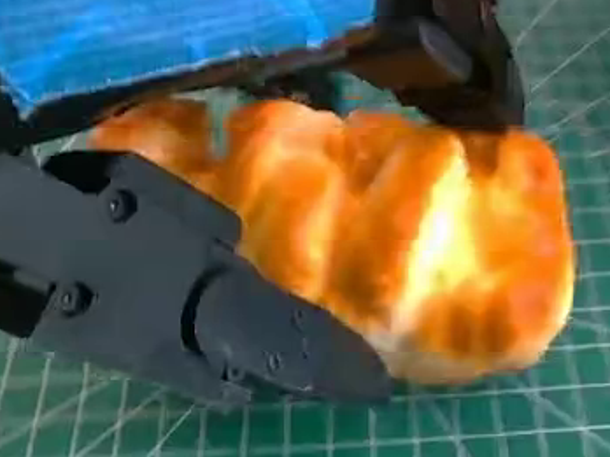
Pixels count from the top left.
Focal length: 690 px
the surface at (544, 44) distance from viewpoint - 208 mm
camera range to the surface at (395, 328) - 131 mm
closer one (the surface at (265, 172), the surface at (226, 428)) - the surface at (265, 172)
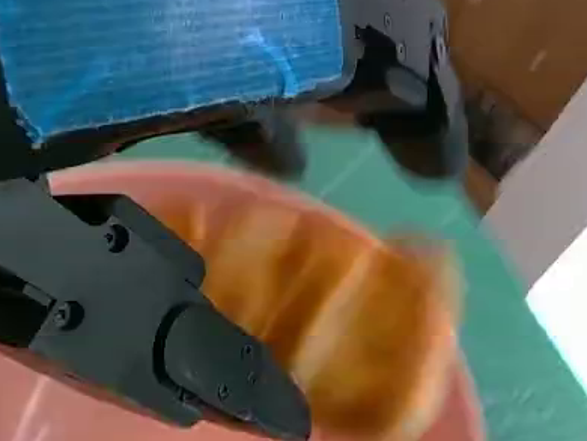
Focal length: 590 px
the surface at (506, 26) distance from viewpoint - 1649 mm
camera range to the surface at (556, 408) - 355 mm
closer one (the surface at (471, 12), the surface at (566, 259)) - the surface at (566, 259)
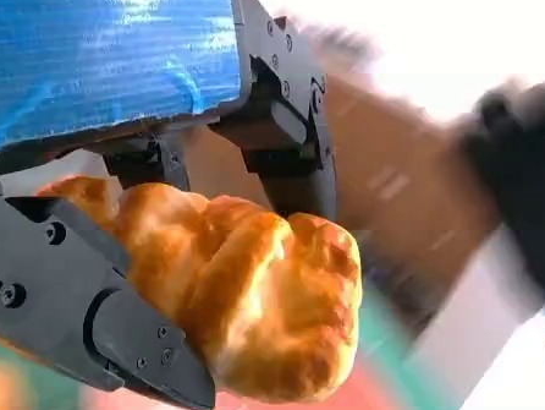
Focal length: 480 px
the surface at (423, 244) distance from viewpoint - 1700 mm
camera range to the surface at (438, 135) - 1693 mm
closer one (the surface at (408, 151), the surface at (389, 356)) - the surface at (389, 356)
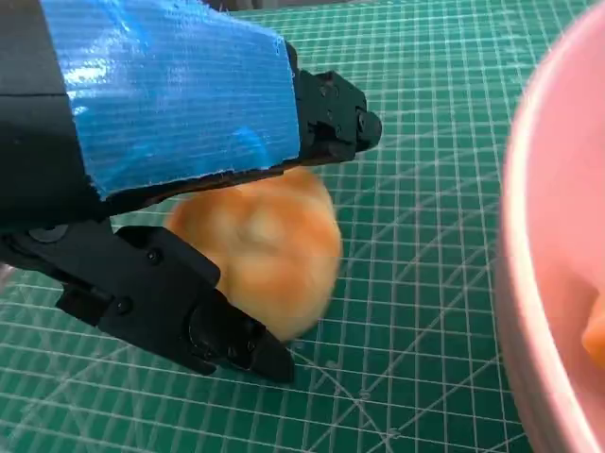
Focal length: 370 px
the surface at (87, 367) distance from viewpoint - 159 mm
camera range to the round bread @ (261, 251) - 124 mm
closer one (the surface at (135, 377), the surface at (499, 125)) - the surface at (135, 377)
